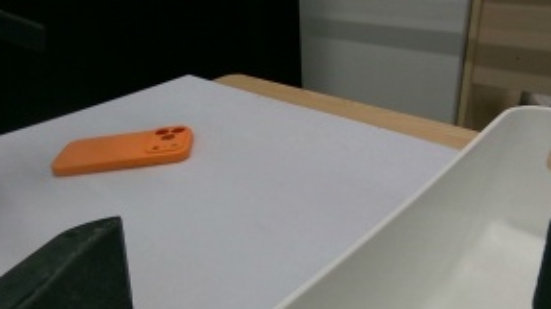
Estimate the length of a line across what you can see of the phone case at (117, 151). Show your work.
Actual size ≈ 15.2 cm
Edges: (55, 160), (192, 142)
Size in pixels = sqrt((192 - 55)^2 + (160 - 142)^2) = 138 px
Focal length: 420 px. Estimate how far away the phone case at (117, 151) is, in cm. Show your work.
Depth = focal length * actual size / size in pixels = 420 * 15.2 / 138 = 46.3 cm
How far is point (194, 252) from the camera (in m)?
0.326
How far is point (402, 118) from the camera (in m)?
0.558
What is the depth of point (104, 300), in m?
0.081
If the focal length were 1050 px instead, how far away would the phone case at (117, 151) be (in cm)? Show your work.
Depth = focal length * actual size / size in pixels = 1050 * 15.2 / 138 = 115.7 cm
